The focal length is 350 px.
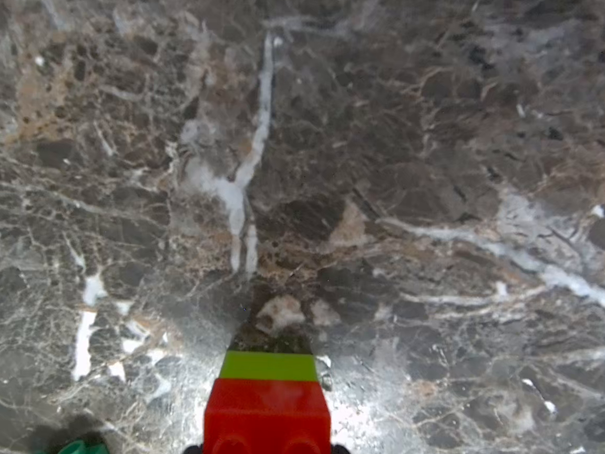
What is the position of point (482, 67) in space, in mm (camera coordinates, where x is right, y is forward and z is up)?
(54, 119, 45)

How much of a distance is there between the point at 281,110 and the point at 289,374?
7.6 centimetres

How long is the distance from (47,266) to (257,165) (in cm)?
8.2

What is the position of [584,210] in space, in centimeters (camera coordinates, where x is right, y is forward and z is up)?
(9.0, 12.6, 0.4)

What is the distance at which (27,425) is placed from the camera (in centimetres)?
12.1

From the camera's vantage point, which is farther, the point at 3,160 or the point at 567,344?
the point at 567,344

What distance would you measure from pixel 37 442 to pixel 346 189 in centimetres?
14.7

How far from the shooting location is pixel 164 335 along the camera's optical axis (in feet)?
0.397

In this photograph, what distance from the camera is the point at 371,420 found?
0.129 meters

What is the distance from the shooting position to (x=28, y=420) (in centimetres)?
12.0

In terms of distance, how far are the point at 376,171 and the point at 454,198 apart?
1.07 inches

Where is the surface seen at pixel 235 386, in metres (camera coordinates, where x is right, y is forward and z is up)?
(-0.019, 0.094, -0.041)

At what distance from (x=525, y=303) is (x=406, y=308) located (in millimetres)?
40

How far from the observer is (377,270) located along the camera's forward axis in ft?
0.406

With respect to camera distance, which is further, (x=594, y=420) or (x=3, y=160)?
(x=594, y=420)

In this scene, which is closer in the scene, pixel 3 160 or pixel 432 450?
pixel 3 160

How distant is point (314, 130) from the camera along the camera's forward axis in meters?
0.118

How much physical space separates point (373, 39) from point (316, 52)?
18 millimetres

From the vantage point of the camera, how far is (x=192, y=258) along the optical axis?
0.119 m

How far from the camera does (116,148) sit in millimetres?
113

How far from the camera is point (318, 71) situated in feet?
0.380
